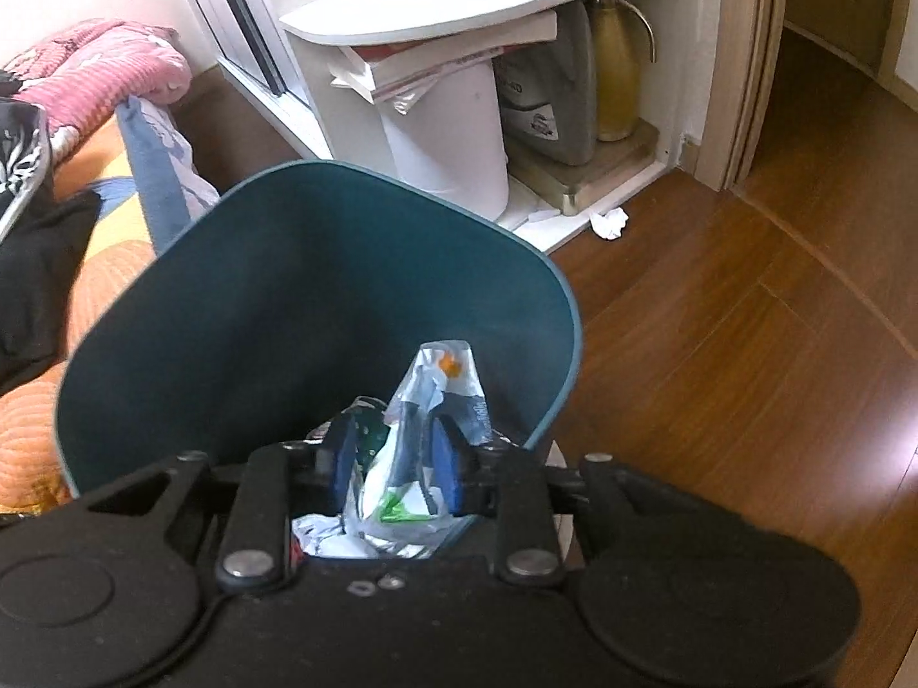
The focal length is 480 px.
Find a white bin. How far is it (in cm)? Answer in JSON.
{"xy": [447, 147], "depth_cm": 64.6}
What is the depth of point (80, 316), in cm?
33.3
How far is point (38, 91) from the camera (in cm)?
50.3
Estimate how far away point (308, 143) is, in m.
0.94
